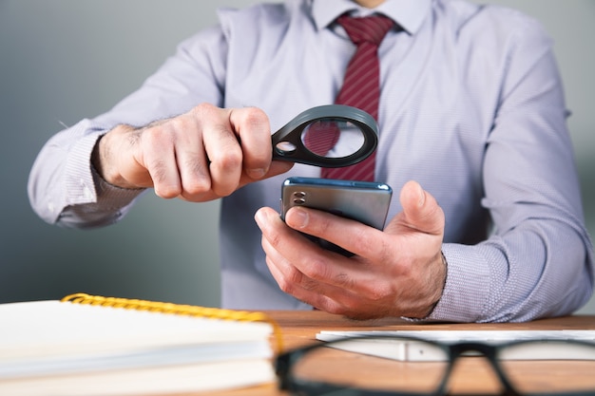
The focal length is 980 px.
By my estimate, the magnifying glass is 71 centimeters from the camera.
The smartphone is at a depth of 62 centimeters.
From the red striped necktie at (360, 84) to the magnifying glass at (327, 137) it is 34 centimeters.
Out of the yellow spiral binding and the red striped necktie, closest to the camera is the yellow spiral binding.
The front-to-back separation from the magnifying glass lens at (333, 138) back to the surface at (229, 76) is 39 centimeters.
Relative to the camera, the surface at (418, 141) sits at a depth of 104 centimeters.
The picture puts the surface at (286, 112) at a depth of 107 centimeters.
